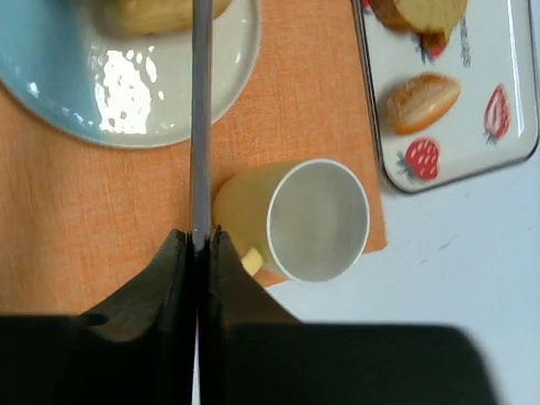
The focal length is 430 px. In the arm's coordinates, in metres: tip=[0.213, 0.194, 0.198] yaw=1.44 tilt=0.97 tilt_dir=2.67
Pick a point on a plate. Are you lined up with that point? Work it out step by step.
Plate: at (13, 55)
Going straight down, the gripper lands at: (102, 216)
Error right in the image ≈ -0.061 m
Error up in the image ≈ 0.105 m
Image right, in the arm's axes = (cos(yaw), sin(yaw)) = (cos(1.44), sin(1.44)) = (0.130, 0.991)
Image up, in the arm's axes = (-sin(yaw), cos(yaw)) = (-0.991, 0.130)
Move = error right × image right + error up × image up = -0.061 × (0.130, 0.991) + 0.105 × (-0.991, 0.130) = (-0.112, -0.047) m
New position = tip + move = (0.213, 0.194) + (-0.112, -0.047) = (0.101, 0.147) m
Length of the move = √((-0.112)² + (-0.047)²) = 0.121 m
Lined up (within 0.02 m)? 0.121 ≥ 0.02, so no
